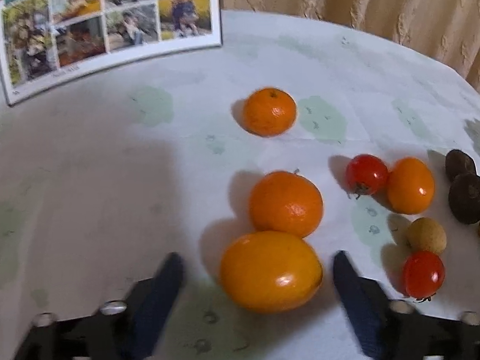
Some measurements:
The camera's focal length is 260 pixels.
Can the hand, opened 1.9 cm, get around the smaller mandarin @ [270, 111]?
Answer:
No
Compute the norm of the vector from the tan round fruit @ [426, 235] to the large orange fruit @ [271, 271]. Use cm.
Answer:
10.4 cm
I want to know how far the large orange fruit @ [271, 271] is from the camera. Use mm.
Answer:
97 mm
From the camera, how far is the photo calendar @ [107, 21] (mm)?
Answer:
217 mm
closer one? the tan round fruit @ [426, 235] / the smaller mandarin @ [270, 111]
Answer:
The tan round fruit
